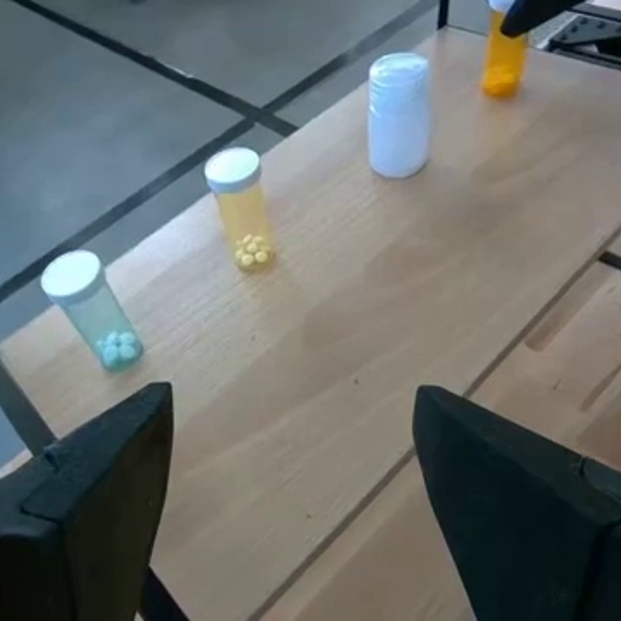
Reading the photo row by row from the bottom, which of the white bottle at pixel column 401, row 69 or the small pale medicine bottle at pixel column 75, row 285 would you reach first? Answer: the small pale medicine bottle
If you number the objects in this photo along a horizontal line so that the cap at pixel column 233, row 169 gets a smaller number than the white bottle at pixel column 401, row 69, do you start counting from the right or left? Answer: left
If the gripper needs to reach the small pale medicine bottle at pixel column 75, row 285, does it go right or left from the camera's viewpoint? Answer: left
If I put my fingers on the right side of the cap at pixel column 233, row 169, from the camera's view, are they between the cap at pixel column 233, row 169 and the white bottle at pixel column 401, row 69? Answer: yes
